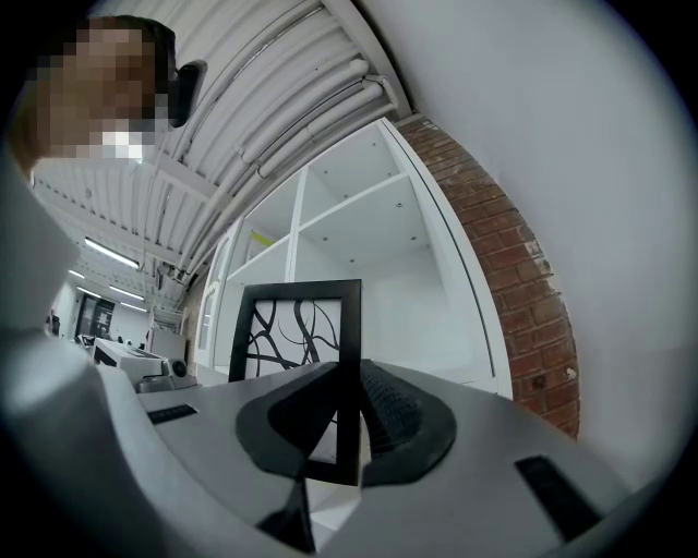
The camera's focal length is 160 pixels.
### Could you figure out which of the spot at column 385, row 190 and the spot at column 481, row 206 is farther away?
The spot at column 481, row 206

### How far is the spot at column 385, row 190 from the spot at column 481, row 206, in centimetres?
Roughly 43.0 centimeters

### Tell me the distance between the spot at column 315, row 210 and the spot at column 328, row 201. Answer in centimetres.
Roughly 12.4 centimeters

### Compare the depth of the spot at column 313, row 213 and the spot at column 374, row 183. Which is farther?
The spot at column 374, row 183

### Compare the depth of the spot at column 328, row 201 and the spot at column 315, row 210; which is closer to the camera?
The spot at column 315, row 210

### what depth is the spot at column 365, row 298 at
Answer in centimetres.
Roughly 48.8 centimeters

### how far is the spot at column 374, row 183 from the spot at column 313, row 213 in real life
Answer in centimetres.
Roughly 29.2 centimeters

